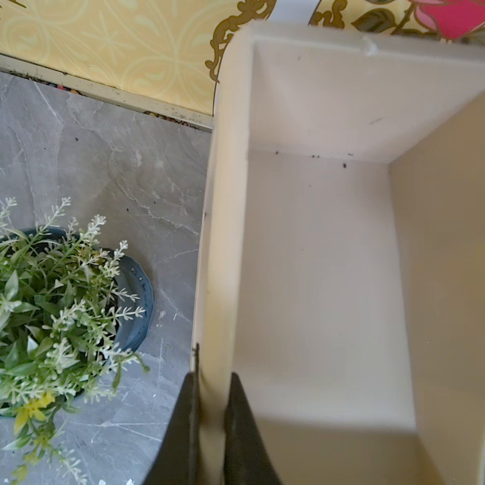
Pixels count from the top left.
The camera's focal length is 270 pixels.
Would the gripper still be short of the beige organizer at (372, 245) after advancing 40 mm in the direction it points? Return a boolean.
True
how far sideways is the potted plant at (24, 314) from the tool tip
118 mm to the left.
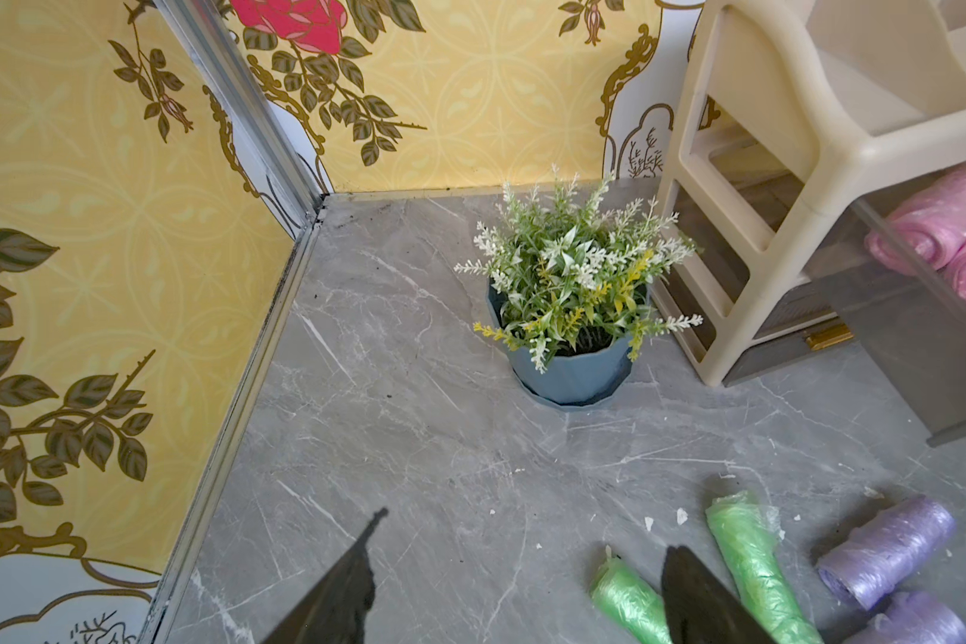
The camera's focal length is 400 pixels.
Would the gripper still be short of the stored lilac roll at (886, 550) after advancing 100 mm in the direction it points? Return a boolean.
True
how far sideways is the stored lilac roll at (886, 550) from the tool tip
279 mm to the right.
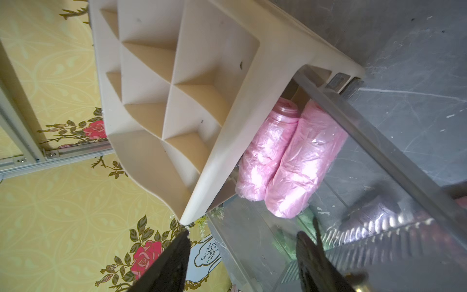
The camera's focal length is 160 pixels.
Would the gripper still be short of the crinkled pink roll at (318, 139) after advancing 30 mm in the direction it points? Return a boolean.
True
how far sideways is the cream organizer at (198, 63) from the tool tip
28 mm to the left.
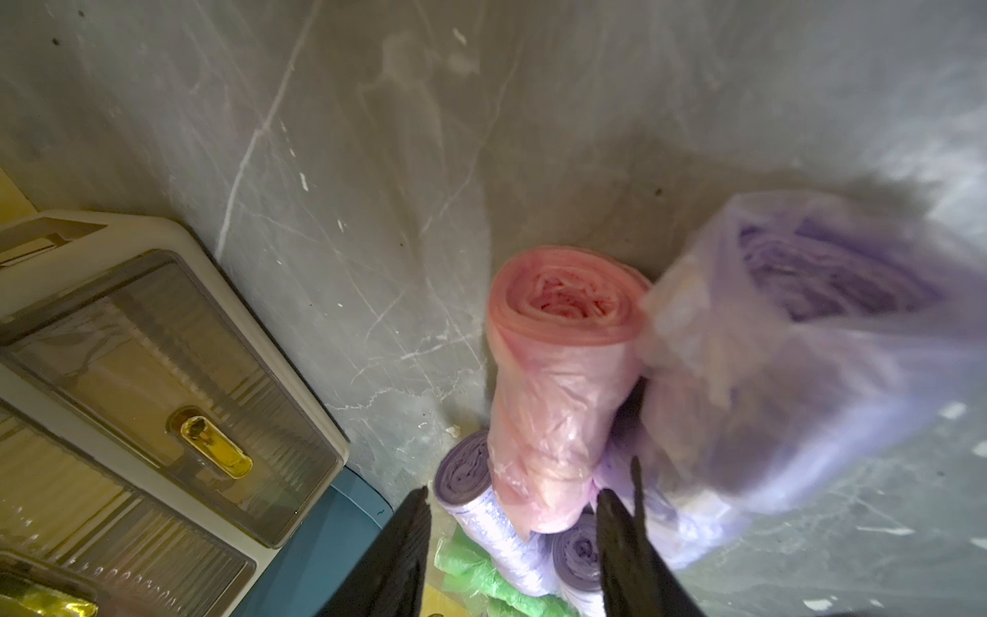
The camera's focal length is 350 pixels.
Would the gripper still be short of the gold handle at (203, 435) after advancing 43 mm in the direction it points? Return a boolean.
True
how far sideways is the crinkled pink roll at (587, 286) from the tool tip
18 mm to the right.
